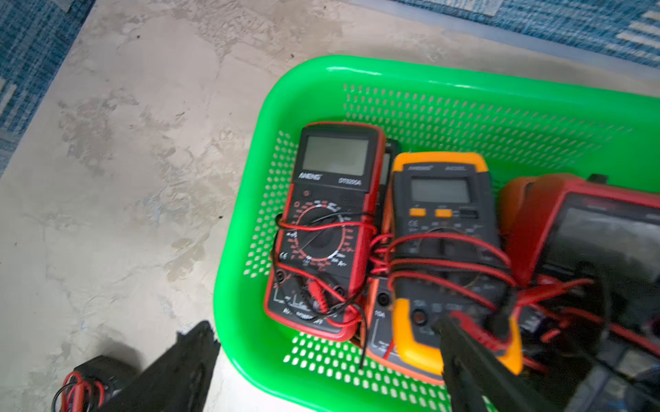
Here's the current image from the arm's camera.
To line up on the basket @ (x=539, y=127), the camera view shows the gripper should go up.
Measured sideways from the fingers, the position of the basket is 19.6 centimetres right.
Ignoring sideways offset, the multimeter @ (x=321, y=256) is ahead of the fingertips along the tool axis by 10.3 centimetres.
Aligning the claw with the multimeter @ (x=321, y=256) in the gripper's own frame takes 0.5 centimetres left and 4.3 centimetres down.
